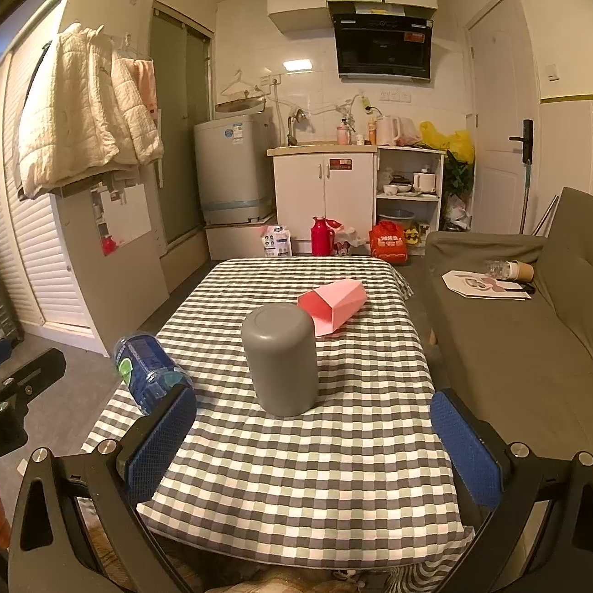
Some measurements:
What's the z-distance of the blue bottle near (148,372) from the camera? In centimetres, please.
about 24.0 centimetres
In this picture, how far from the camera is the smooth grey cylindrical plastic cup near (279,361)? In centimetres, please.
about 23.8 centimetres
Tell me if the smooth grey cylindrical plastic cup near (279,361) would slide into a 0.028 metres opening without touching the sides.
no
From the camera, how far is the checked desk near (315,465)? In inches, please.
about 8.9 inches
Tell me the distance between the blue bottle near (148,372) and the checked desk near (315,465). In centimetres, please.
about 18.4 centimetres
